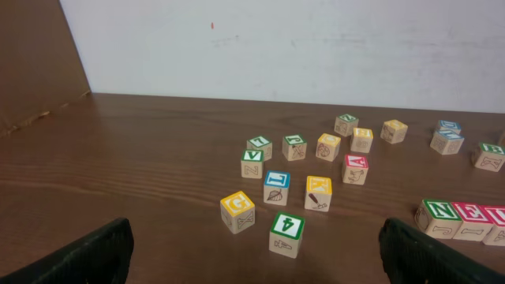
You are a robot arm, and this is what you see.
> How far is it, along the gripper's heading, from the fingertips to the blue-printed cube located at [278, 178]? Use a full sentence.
Ignoring sideways offset, the blue-printed cube located at [278, 178] is ahead of the fingertips along the tool axis by 203 millimeters.
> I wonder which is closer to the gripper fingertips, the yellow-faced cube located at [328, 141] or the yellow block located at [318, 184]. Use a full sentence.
Between the yellow block located at [318, 184] and the yellow-faced cube located at [328, 141], the end-of-arm tool is nearest to the yellow block.
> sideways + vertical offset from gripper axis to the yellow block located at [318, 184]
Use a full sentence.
To line the gripper up with the yellow block located at [318, 184] in its own frame, it should move 80 millimeters right and 114 millimeters down.
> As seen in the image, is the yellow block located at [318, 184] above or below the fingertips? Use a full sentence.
In the image, the yellow block located at [318, 184] is above the fingertips.
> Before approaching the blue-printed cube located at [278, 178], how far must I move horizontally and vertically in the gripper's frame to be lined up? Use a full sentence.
Aligning the claw with the blue-printed cube located at [278, 178] in gripper coordinates takes 31 millimeters right and 113 millimeters down.
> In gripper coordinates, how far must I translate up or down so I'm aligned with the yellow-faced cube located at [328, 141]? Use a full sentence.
The gripper's vertical error to the yellow-faced cube located at [328, 141], expressed in its own frame, is 103 millimeters down.
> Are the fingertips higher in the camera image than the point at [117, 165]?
No.
